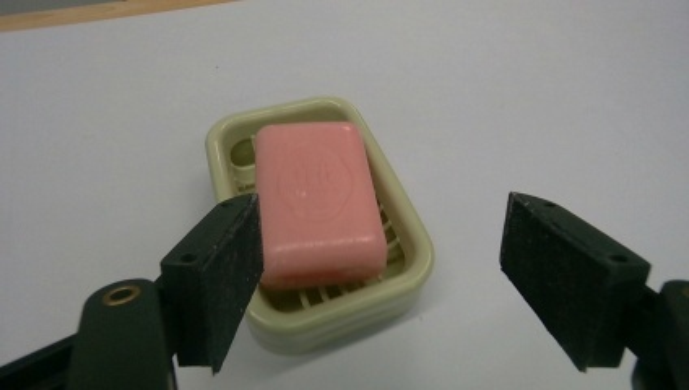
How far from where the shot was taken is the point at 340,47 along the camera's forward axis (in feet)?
0.933

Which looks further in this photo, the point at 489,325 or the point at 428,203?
the point at 428,203

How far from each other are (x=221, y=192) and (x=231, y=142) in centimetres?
3.9

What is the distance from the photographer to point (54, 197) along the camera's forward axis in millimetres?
192

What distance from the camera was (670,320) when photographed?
0.194 feet

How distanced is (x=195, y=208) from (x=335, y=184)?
0.087m

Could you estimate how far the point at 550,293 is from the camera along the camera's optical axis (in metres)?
0.081

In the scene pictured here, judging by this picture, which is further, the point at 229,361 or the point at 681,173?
the point at 681,173

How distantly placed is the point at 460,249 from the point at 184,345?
0.152 meters

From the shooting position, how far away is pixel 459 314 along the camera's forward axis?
0.169m

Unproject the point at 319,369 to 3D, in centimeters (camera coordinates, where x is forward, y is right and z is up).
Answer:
(15.2, -1.1, -7.5)

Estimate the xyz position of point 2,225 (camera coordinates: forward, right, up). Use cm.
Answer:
(18.1, -17.7, -1.5)

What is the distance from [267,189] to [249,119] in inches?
2.25

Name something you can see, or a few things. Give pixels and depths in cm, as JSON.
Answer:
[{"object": "soap dish", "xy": [410, 268], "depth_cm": 14.8}, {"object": "pink soap bar", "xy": [320, 199], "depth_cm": 15.1}]

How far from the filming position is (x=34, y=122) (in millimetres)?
221

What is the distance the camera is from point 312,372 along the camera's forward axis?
0.151 m

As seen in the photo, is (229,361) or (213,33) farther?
(213,33)

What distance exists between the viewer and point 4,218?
0.601 ft
